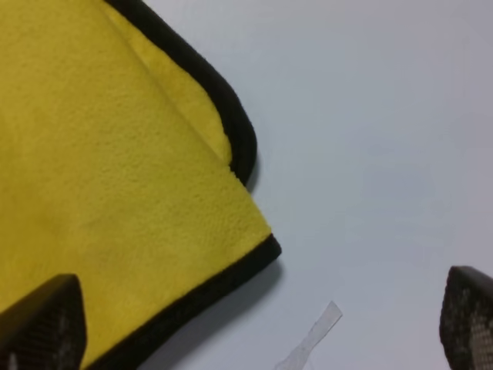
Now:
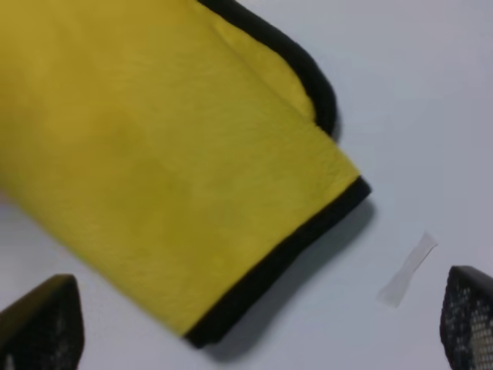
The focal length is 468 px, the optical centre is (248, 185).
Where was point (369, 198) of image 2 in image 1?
[277, 259]
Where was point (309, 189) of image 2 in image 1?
[212, 243]
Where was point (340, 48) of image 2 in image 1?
[268, 89]
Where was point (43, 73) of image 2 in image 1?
out of view
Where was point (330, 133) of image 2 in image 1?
[245, 182]
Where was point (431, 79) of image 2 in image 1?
[357, 139]
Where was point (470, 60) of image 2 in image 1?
[397, 125]
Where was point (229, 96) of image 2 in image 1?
[135, 123]
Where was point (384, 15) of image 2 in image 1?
[317, 63]
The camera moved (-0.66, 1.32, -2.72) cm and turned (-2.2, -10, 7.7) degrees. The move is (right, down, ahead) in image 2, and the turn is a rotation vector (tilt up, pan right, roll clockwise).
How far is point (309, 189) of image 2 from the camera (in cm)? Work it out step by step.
Same point in image 1: (212, 243)
Lens distortion: small
Corrected for the turn = (212, 243) rotated by (2.2, 10, -7.7) degrees = (301, 224)
Shift in y = 224 - 189 = 35 px
Pixels from centre = 224 - 185 = 39 px
Depth = (focal length · move down - pixels from centre · move ahead) / shift = (468 · 1.32 - 39 · (-2.72)) / 35 = (617.76 - (-106.08)) / 35 = 723.84 / 35 = 20.7 cm
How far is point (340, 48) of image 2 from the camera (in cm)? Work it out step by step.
Same point in image 1: (268, 89)
Lens distortion: small
Corrected for the turn = (268, 89) rotated by (2.2, 10, -7.7) degrees = (337, 60)
Shift in y = 60 - 48 = 12 px
Pixels from centre = 60 - 185 = -125 px
Depth = (focal length · move down - pixels from centre · move ahead) / shift = (468 · 1.32 - (-125) · (-2.72)) / 12 = (617.76 - 340) / 12 = 277.76 / 12 = 23.1 cm
